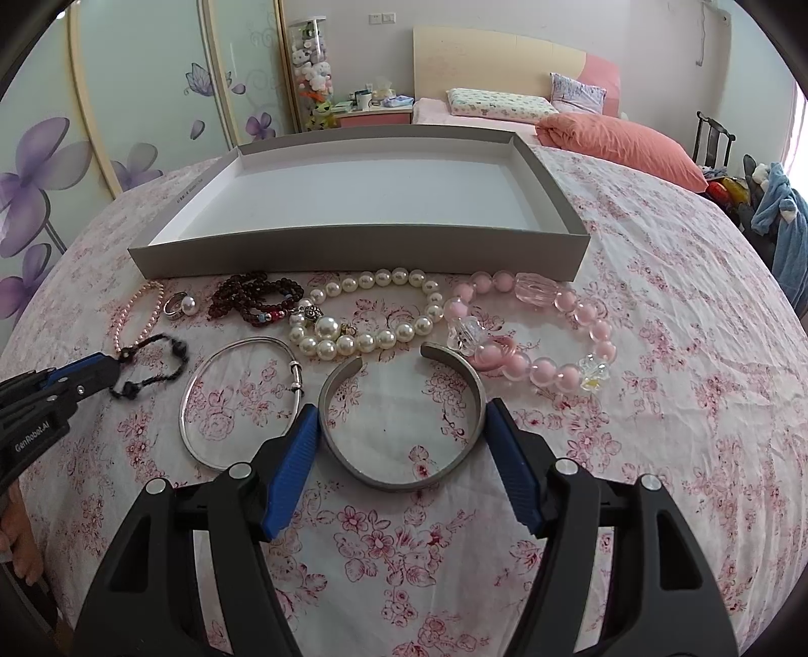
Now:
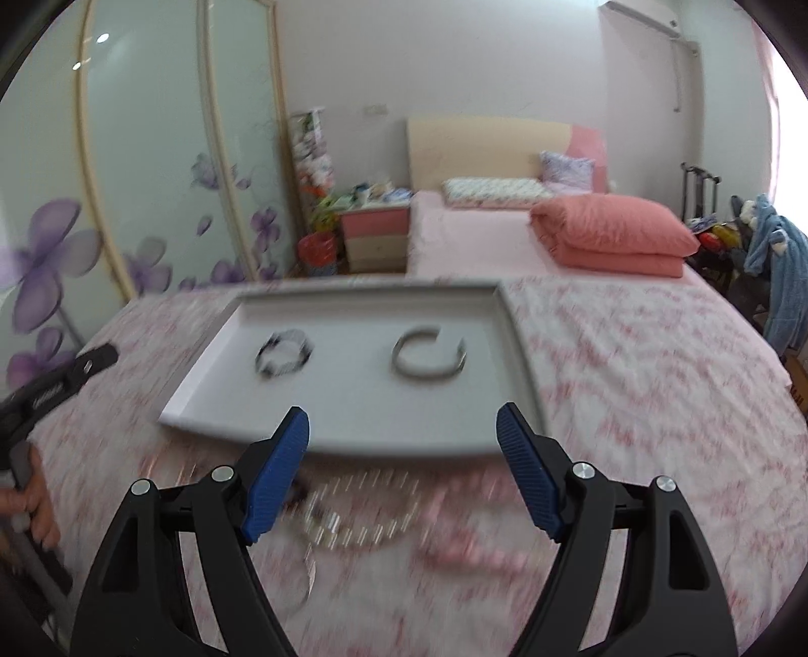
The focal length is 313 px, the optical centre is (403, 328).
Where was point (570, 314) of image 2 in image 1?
[586, 176]
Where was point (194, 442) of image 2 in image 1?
[174, 274]
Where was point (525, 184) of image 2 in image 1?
[533, 100]
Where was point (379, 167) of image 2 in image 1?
[381, 74]
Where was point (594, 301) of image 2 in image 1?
[609, 174]
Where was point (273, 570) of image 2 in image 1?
[247, 398]
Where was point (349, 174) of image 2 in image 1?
[349, 83]
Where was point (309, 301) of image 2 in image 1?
[313, 144]
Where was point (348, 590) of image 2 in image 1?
[347, 415]
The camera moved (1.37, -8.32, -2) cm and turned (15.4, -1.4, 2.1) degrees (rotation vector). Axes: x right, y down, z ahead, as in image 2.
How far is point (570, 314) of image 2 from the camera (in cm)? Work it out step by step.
In image 1: (586, 176)
Lens distortion: too large to triangulate
Depth by eye: about 32.9 cm
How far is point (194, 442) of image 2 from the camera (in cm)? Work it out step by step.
In image 1: (174, 274)
Lens distortion: too large to triangulate
Depth by eye: about 21.4 cm
